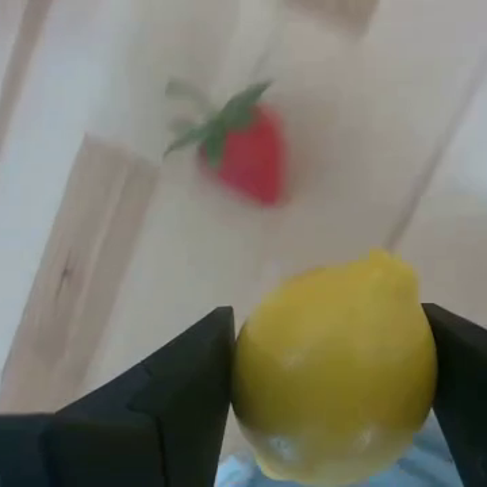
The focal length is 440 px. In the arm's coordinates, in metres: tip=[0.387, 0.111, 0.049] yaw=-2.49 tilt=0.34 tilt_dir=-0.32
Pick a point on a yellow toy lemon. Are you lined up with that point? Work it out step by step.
Yellow toy lemon: pixel (336, 364)
Spot straight below the gripper: (327, 319)
Gap right in the image ≈ 0.004 m
Gap up in the image ≈ -0.001 m
Image right, in the arm's axes = (cos(yaw), sin(yaw)) = (cos(-2.49), sin(-2.49)) = (-0.795, -0.606)
Image up, in the arm's axes = (-sin(yaw), cos(yaw)) = (0.606, -0.795)
Move = gap right × image right + gap up × image up = 0.004 × (-0.795, -0.606) + (-0.001) × (0.606, -0.795) = (-0.004, -0.002) m
New position = tip + move = (0.387, 0.111) + (-0.004, -0.002) = (0.383, 0.109) m
Distance to move = √((-0.004)² + (-0.002)²) = 0.004 m
Lined up (within 0.02 m)? 0.004 < 0.02, so yes
